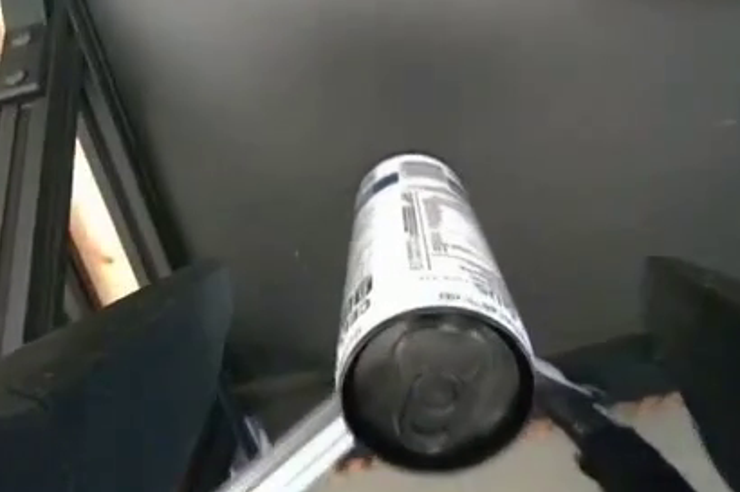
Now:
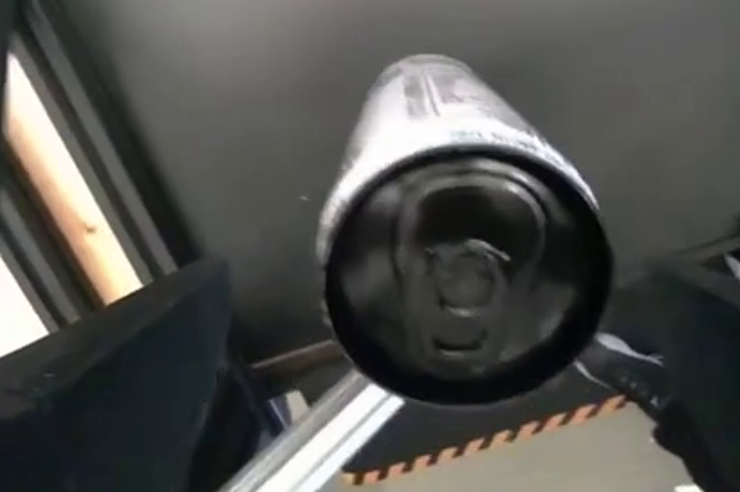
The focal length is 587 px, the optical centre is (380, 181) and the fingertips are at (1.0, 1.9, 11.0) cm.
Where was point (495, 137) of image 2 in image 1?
[468, 302]
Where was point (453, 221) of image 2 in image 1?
[433, 353]
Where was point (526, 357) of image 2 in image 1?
[472, 443]
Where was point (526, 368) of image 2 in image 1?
[472, 449]
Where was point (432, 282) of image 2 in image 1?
[414, 389]
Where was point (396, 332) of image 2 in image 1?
[385, 417]
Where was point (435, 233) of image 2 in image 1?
[419, 360]
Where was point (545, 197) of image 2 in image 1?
[496, 343]
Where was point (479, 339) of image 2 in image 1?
[441, 429]
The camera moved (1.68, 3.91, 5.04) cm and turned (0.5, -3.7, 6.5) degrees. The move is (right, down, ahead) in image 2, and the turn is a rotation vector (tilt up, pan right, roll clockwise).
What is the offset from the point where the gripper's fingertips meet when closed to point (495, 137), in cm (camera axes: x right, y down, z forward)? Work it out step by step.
Same point in image 1: (468, 302)
Lens distortion: small
Without the rotation = (468, 302) rotated by (-0.5, 3.7, -6.5) degrees = (521, 296)
Shift in y = 296 - 137 = 159 px
Pixels from centre = 296 - 181 = 115 px
Depth = (focal length * move down - pixels from centre * move ahead) / shift = (587 * 3.91 - 115 * 5.04) / 159 = (2295.17 - 579.6) / 159 = 1715.57 / 159 = 10.8 cm
Right of the camera = (x - centre x) * depth / focal length = (495 - 380) * 10.8 / 587 = 2.1 cm
Down from the camera = (y - centre y) * depth / focal length = (137 - 181) * 10.8 / 587 = -0.8 cm
Offset = (right, down, depth) - fingertips = (2.1, -0.8, 10.8) - (1.0, 1.9, 11.0) = (1.1, -2.7, -0.2) cm
Between the fingers? no
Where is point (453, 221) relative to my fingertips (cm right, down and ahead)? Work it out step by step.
Same point in image 1: (433, 353)
Lens distortion: small
Without the rotation = (433, 353) rotated by (-0.5, 3.7, -6.5) degrees = (491, 351)
Shift in y = 351 - 221 = 130 px
Pixels from centre = 351 - 181 = 170 px
Depth = (focal length * move down - pixels from centre * move ahead) / shift = (587 * 3.91 - 170 * 5.04) / 130 = (2295.17 - 856.8) / 130 = 1438.37 / 130 = 11.1 cm
Right of the camera = (x - centre x) * depth / focal length = (453 - 380) * 11.1 / 587 = 1.4 cm
Down from the camera = (y - centre y) * depth / focal length = (221 - 181) * 11.1 / 587 = 0.8 cm
Offset = (right, down, depth) - fingertips = (1.4, 0.8, 11.1) - (1.0, 1.9, 11.0) = (0.4, -1.1, 0.1) cm
Between the fingers? maybe
